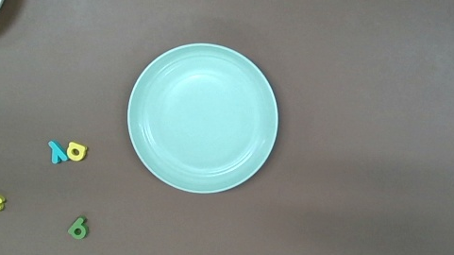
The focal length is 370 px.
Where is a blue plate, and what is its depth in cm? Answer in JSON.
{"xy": [203, 112], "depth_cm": 50.0}
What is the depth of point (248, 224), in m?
0.53
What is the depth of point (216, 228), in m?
0.53
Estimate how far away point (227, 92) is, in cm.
49.3
